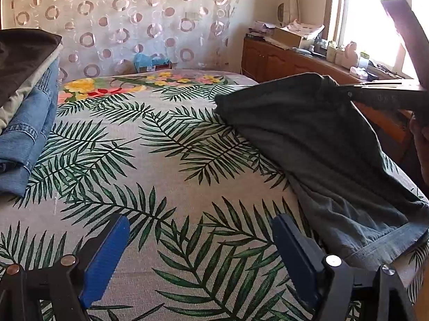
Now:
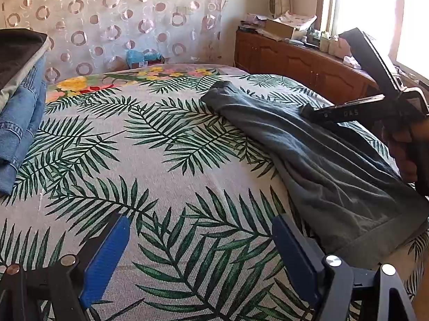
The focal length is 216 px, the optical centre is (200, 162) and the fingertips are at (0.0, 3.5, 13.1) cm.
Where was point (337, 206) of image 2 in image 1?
[345, 217]
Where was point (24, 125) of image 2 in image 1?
[38, 127]
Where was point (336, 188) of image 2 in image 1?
[343, 201]
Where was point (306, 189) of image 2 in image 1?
[316, 201]
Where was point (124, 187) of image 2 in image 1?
[141, 195]
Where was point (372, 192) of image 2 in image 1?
[378, 204]
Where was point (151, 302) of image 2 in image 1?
[171, 307]
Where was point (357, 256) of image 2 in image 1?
[362, 264]
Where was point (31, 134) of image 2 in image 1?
[44, 136]
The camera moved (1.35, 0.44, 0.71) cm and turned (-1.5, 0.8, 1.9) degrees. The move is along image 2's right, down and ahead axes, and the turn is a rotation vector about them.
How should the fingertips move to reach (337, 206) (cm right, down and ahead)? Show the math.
In image 1: (345, 217)
Lens distortion: too large to triangulate
Depth: about 15.0 cm
Right of the camera: about 11.4 cm
Down from the camera: about 3.7 cm
From the fingertips = (right, down, depth) - fingertips = (11.4, 3.7, 15.0) - (0.0, 3.5, 13.1) = (11.4, 0.2, 1.9) cm
Between the fingers? no
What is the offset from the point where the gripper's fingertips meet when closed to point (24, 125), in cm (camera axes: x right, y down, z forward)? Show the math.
In image 1: (38, 127)
Lens distortion: too large to triangulate
Depth: about 18.7 cm
Right of the camera: about -20.6 cm
Down from the camera: about -4.3 cm
From the fingertips = (right, down, depth) - fingertips = (-20.6, -4.3, 18.7) - (0.0, 3.5, 13.1) = (-20.6, -7.8, 5.6) cm
Between the fingers? no
